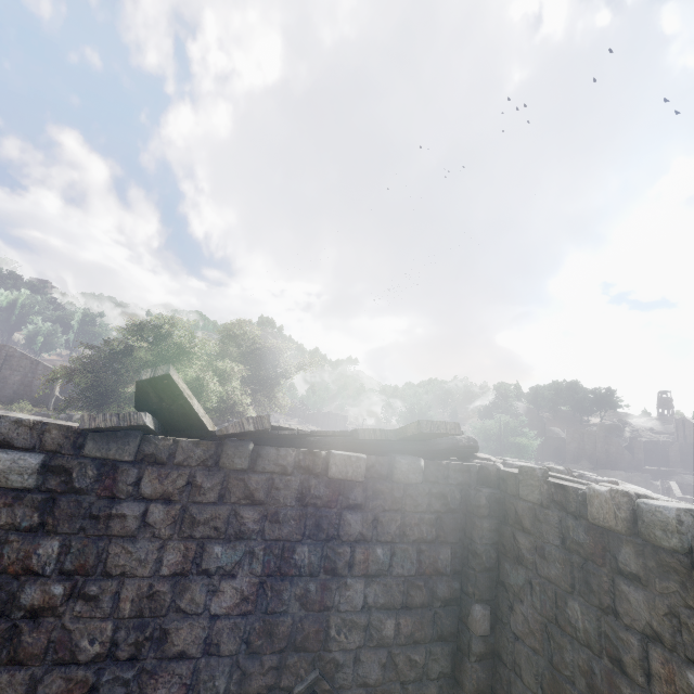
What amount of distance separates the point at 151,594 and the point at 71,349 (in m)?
90.1

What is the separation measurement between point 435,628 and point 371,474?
2.27 metres

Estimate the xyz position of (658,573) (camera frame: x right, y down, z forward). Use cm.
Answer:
(286, 207, 318)

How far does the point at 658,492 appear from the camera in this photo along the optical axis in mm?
51562

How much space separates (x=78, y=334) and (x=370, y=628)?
91.8 metres

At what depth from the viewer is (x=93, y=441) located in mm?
4098

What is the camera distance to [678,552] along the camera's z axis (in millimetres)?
3039

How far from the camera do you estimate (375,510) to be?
16.4 feet

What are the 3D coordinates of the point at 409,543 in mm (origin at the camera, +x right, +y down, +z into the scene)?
(903, 2851, 5027)

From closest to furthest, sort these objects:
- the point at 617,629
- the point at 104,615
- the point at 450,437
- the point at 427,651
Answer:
the point at 617,629 < the point at 104,615 < the point at 427,651 < the point at 450,437

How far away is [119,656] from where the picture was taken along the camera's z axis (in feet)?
12.6

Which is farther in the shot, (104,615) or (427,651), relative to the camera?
(427,651)

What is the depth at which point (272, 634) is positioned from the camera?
14.1ft

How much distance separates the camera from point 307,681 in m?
4.27

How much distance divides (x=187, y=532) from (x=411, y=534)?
3.05m

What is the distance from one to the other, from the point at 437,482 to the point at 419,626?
6.27 ft

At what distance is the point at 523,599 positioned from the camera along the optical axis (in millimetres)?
4500

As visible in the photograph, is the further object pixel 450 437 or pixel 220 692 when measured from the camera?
pixel 450 437

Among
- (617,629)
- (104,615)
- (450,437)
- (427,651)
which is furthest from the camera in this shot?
(450,437)

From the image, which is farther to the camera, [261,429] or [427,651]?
[427,651]

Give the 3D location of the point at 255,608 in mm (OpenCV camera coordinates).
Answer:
(-1137, 3249, 4305)

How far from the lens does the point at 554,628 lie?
402 centimetres

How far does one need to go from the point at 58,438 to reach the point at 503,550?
19.7ft
